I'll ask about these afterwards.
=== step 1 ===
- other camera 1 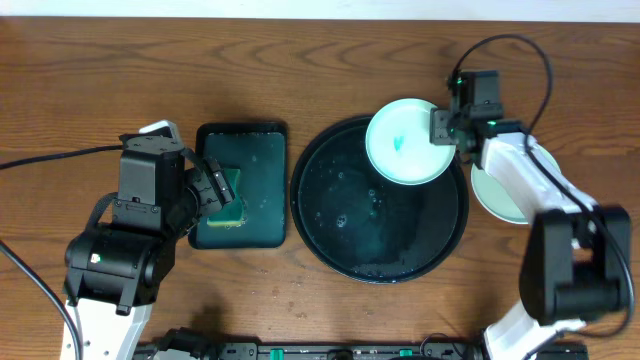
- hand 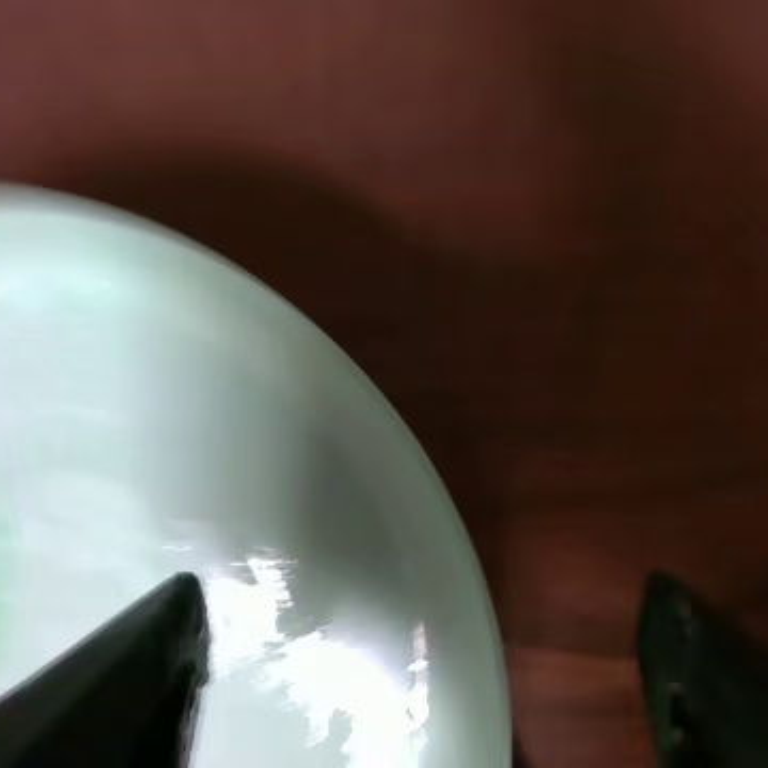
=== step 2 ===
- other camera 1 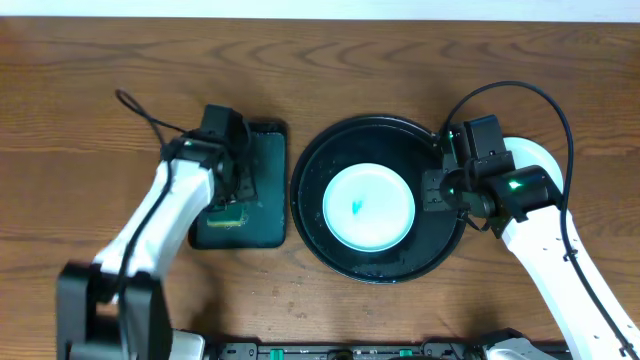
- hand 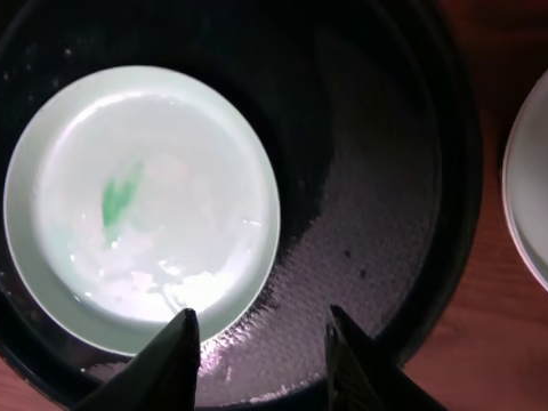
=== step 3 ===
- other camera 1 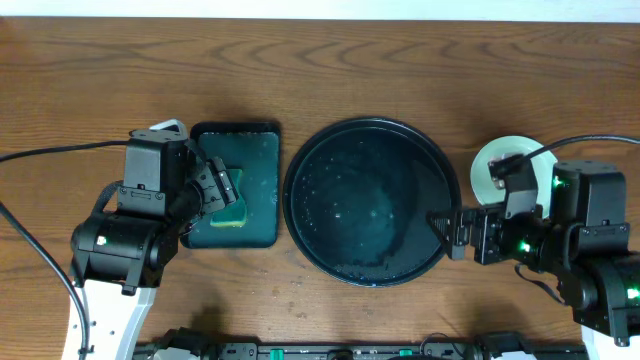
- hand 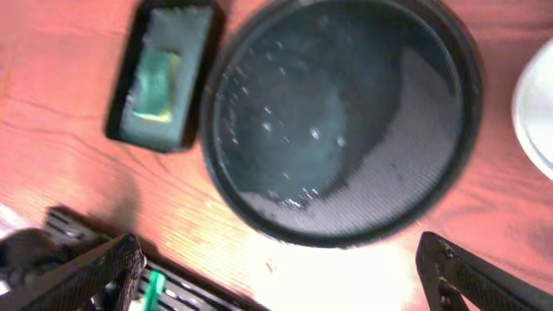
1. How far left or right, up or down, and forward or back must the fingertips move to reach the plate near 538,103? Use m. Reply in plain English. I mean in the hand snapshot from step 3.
0.260 metres right, 0.003 metres up and 0.201 metres forward, relative to the hand.
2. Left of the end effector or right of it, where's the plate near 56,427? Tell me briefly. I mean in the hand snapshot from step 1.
Left, no doubt.
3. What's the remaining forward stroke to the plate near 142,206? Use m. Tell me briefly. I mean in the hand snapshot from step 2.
Looks like 0.156 metres.
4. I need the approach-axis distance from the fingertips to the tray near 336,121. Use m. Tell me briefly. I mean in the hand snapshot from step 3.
0.274 metres or so.
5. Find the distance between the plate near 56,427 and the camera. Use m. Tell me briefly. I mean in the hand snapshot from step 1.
Roughly 0.149 metres.
